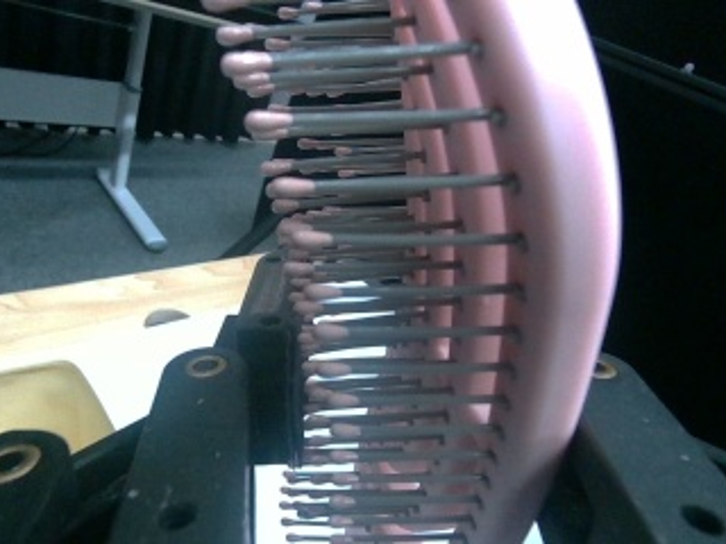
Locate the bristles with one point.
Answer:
(389,295)

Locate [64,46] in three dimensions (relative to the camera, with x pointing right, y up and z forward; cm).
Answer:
(-92.6, 70.2, 145.2)

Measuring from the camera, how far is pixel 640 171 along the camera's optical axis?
38.28 inches

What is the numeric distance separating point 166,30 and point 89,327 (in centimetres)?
179.9

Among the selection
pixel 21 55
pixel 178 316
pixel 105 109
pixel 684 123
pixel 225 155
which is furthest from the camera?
pixel 225 155

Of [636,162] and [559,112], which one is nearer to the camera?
[559,112]

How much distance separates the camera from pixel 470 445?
0.070 m

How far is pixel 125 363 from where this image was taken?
374 mm

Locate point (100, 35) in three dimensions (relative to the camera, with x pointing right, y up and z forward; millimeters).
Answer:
(-838, 759, 1506)

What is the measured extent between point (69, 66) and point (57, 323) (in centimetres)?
146.2

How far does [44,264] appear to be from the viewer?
129.6 cm

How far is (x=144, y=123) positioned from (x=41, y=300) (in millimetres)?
1881

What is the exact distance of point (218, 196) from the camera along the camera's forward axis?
77.90 inches

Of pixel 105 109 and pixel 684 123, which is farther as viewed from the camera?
pixel 105 109

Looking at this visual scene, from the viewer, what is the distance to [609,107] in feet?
3.248

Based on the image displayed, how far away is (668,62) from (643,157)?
18.4 centimetres

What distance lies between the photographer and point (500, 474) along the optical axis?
0.069 meters

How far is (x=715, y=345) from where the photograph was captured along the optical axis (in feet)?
3.091
